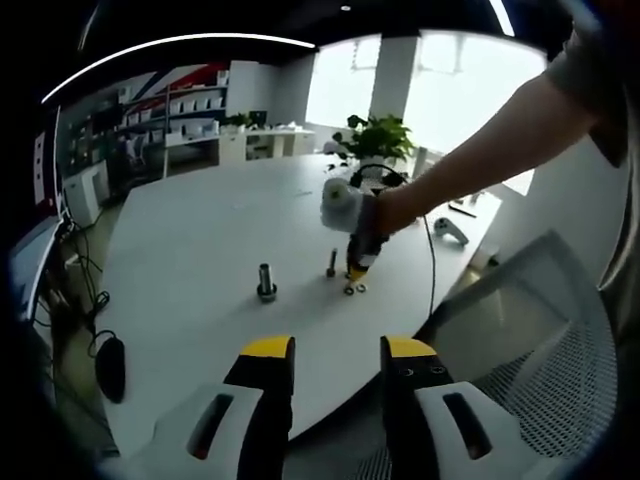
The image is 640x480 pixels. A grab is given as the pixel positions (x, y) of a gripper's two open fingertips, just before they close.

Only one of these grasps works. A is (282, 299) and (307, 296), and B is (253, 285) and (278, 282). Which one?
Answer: B

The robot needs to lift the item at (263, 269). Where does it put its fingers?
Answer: [[254, 289], [277, 274]]

